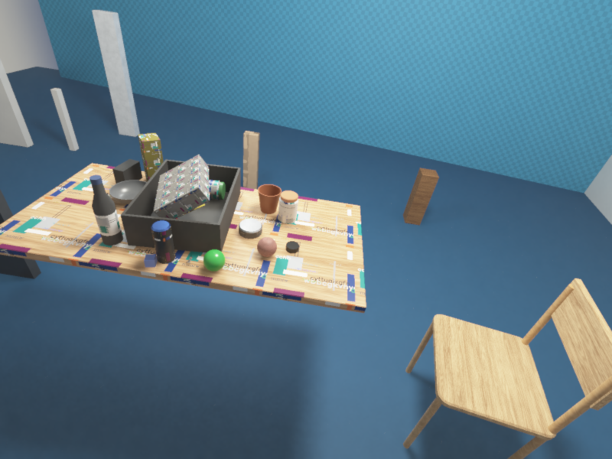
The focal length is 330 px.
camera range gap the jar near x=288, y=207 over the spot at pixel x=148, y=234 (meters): 0.179
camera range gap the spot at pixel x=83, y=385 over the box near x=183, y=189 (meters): 0.494
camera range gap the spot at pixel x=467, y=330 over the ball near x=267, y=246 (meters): 0.418
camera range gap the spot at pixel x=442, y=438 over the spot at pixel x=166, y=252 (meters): 0.544
